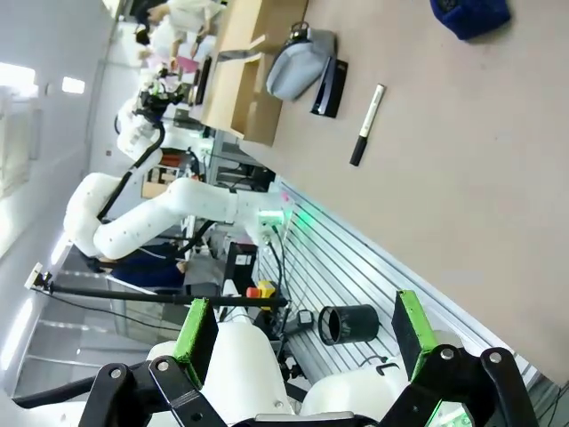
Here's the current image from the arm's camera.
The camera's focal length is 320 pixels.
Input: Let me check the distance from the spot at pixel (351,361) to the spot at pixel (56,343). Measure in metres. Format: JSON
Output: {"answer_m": 3.443}
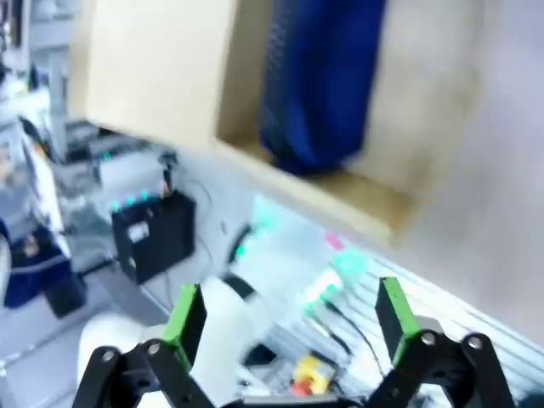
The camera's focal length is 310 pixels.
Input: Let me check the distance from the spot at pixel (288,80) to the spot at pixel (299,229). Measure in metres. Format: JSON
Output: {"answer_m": 0.340}
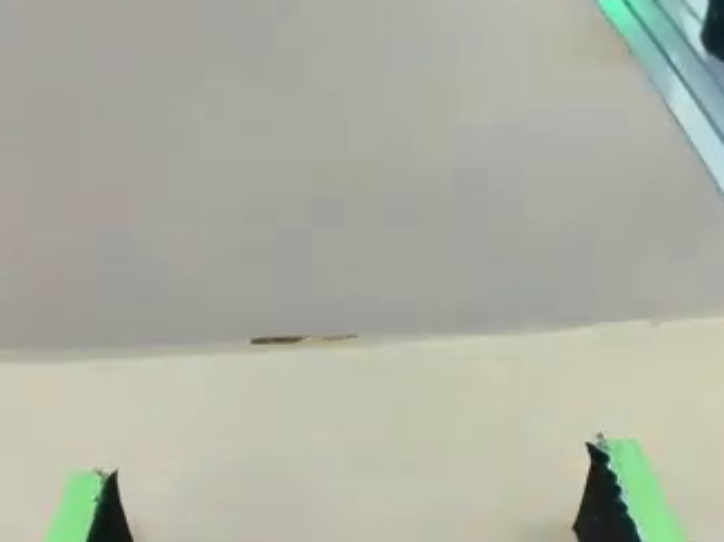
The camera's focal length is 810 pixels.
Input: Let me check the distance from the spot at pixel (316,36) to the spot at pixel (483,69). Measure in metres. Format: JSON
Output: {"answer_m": 0.093}
